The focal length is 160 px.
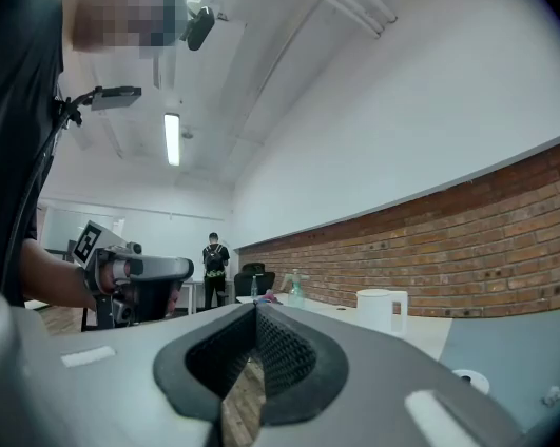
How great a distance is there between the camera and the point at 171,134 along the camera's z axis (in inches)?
67.08

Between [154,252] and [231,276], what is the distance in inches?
68.03

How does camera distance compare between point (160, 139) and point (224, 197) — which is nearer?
point (160, 139)

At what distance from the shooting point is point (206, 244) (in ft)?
10.63

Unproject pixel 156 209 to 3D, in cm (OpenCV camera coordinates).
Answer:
(-260.1, -30.6, 278.1)

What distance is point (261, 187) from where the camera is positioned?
7.819ft

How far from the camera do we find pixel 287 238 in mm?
1912

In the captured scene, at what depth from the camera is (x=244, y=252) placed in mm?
3135

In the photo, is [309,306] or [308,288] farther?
[308,288]

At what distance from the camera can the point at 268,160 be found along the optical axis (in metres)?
2.25

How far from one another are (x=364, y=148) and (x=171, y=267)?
120.8cm

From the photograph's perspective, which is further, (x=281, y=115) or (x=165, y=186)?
(x=165, y=186)

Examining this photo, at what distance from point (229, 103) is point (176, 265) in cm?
240.3

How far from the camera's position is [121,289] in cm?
14.7

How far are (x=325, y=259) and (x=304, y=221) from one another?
38.6 centimetres

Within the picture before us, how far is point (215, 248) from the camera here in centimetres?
255.2

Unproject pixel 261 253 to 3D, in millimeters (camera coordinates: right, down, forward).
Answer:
(-295, 476, 2473)

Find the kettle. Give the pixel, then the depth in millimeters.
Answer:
(379, 309), 495 millimeters
